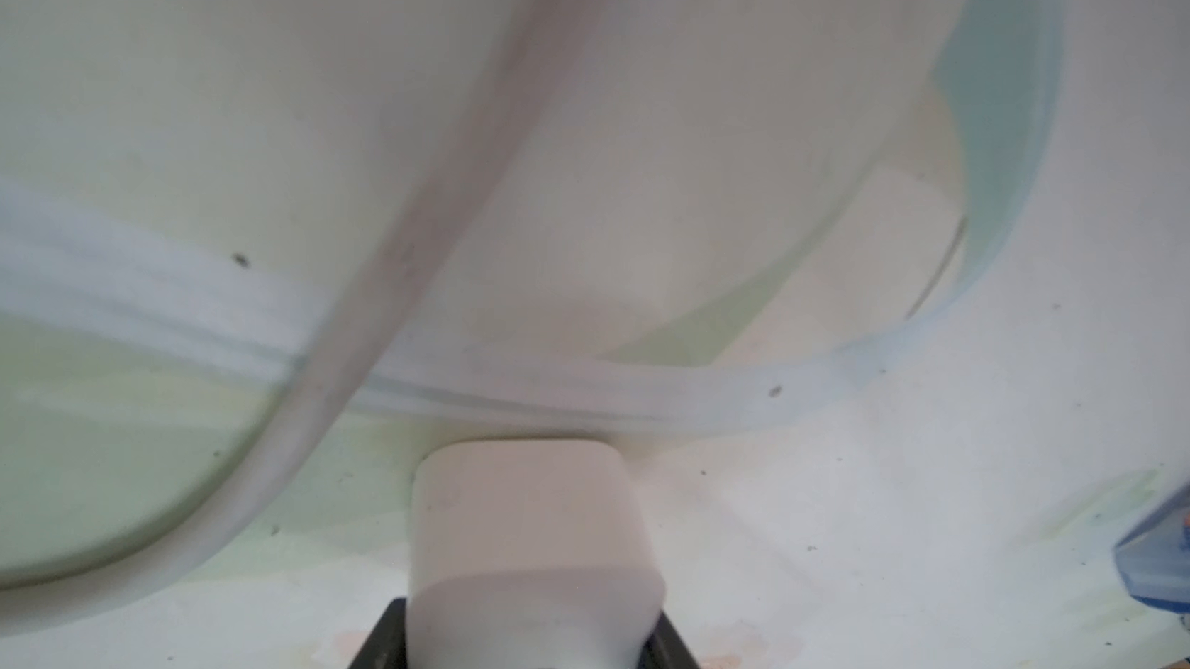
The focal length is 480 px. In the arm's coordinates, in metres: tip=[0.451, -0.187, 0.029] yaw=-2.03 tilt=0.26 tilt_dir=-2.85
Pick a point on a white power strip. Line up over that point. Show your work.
White power strip: pixel (537, 581)
Going straight down, the gripper lands at: (525, 626)
Offset right in the image ≈ 0.000 m
Offset up in the image ≈ 0.031 m
Image right, in the arm's axes = (cos(yaw), sin(yaw)) = (cos(-2.03), sin(-2.03)) = (-0.443, -0.896)
Image up, in the arm's axes = (-sin(yaw), cos(yaw)) = (0.896, -0.443)
Move = offset right · image right + offset up · image up = 0.000 · (-0.443, -0.896) + 0.031 · (0.896, -0.443) = (0.028, -0.014) m
Target = tip + move = (0.451, -0.187) + (0.028, -0.014) = (0.479, -0.201) m
Length of the move = √(0.028² + (-0.014)²) = 0.031 m
Already lined up (within 0.02 m)? 0.031 ≥ 0.02, so no
